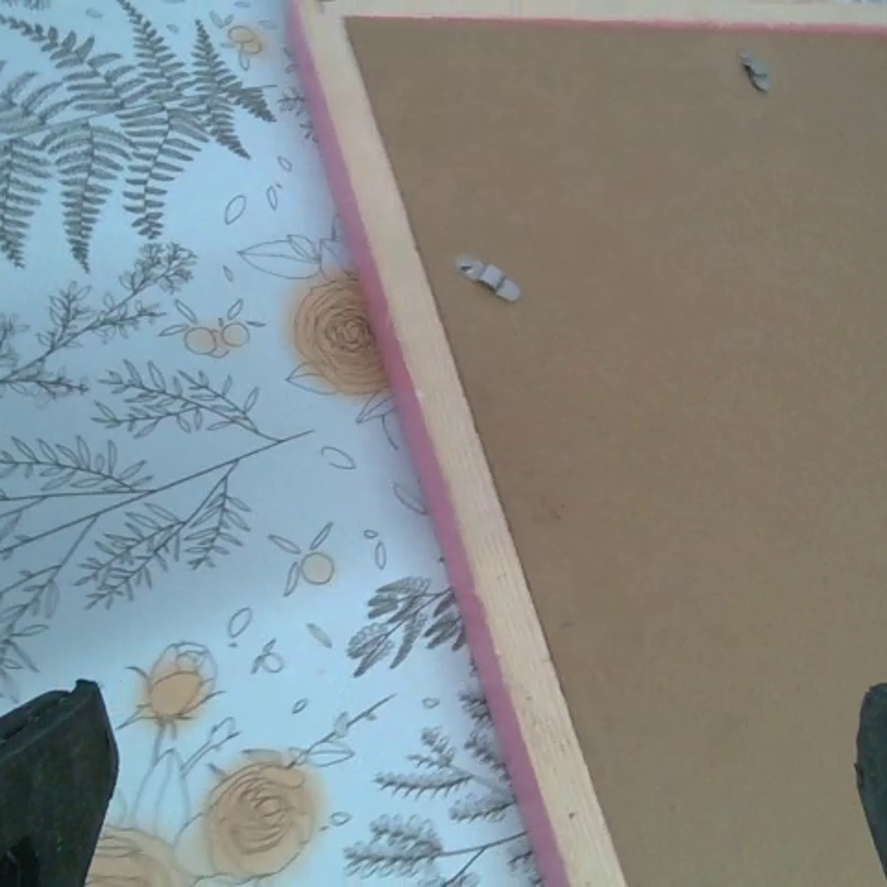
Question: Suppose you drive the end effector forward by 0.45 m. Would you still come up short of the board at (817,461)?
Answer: No.

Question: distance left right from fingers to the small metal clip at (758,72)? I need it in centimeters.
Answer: Close to 12.9 cm to the right.

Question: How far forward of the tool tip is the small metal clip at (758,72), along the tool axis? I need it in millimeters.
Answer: Approx. 334 mm.

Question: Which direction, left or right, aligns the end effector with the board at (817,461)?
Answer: Right for the board at (817,461).

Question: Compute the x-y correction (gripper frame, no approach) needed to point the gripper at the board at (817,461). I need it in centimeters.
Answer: The gripper should go 12.6 cm to the right and 5.9 cm down.

